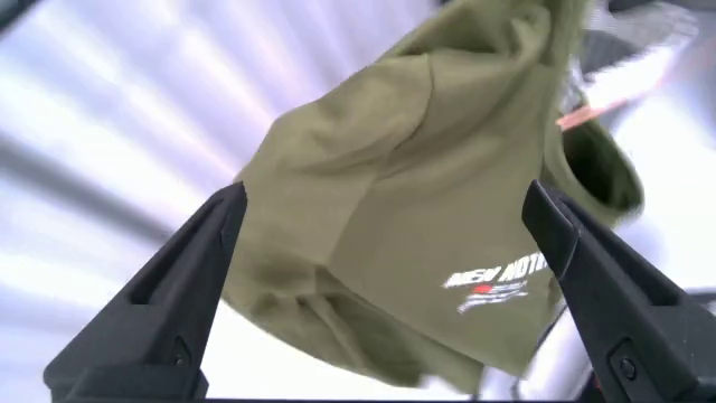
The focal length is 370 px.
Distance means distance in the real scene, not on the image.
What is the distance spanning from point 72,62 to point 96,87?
0.08m

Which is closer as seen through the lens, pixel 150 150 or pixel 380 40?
pixel 150 150

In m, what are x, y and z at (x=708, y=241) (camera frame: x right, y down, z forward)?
(0.936, 0.101, 0.950)

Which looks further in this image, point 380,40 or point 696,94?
point 380,40

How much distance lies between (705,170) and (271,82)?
1.36 m

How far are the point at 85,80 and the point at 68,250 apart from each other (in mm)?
504

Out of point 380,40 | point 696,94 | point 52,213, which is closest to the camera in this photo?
point 52,213

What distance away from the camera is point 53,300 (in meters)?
1.10

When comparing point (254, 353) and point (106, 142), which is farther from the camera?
point (254, 353)

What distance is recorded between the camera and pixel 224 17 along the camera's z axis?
3.465ft

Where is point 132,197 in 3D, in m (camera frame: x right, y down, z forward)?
(-0.703, -0.018, 1.135)

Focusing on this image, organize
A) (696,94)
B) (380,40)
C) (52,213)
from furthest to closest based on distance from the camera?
(380,40), (696,94), (52,213)

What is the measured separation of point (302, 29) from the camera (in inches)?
48.78

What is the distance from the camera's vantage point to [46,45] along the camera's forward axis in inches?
32.73

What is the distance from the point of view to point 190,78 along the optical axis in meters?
1.08

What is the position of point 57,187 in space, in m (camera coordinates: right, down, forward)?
(-0.817, -0.043, 0.981)

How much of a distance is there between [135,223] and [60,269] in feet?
0.77

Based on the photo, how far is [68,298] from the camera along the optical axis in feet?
3.71

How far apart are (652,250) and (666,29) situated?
22.25 inches

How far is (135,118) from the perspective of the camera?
103.4 centimetres

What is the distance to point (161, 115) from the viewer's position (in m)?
1.07

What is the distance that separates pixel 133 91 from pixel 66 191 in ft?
1.12

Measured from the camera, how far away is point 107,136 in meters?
1.00
